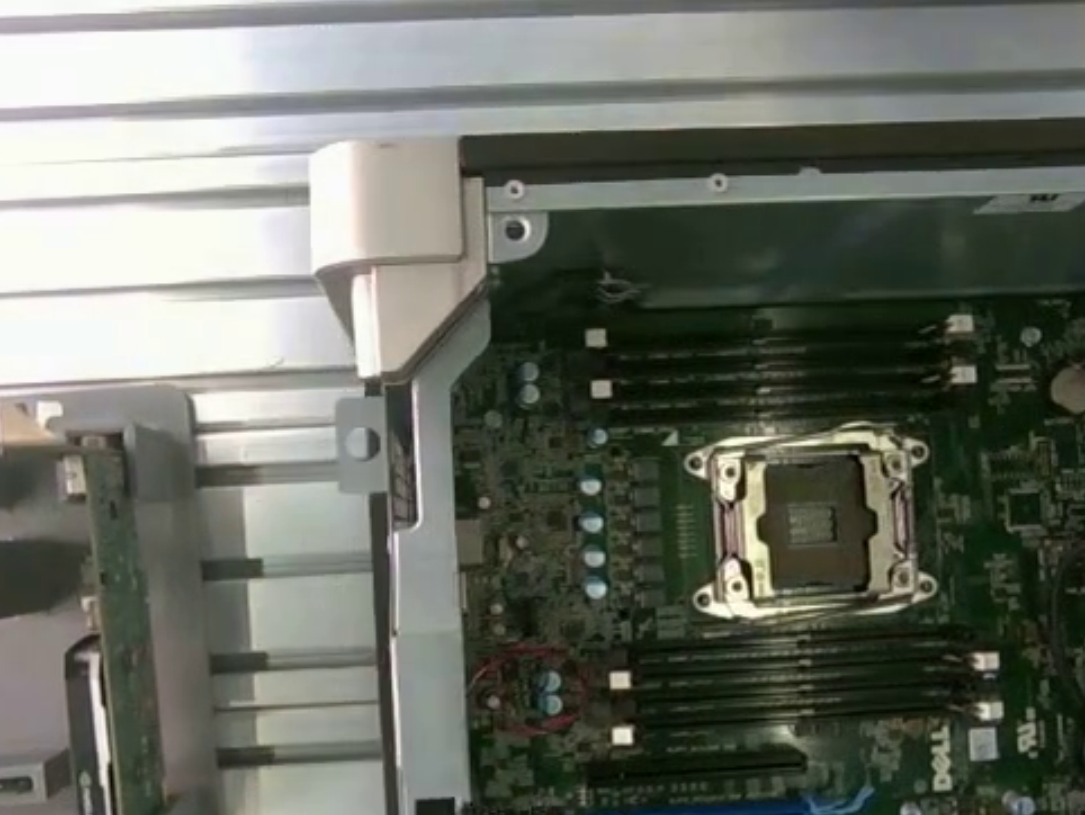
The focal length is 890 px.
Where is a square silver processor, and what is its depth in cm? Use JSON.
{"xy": [816, 505], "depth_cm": 36.2}
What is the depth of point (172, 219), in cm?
38.1
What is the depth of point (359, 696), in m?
0.378
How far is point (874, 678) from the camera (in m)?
0.363
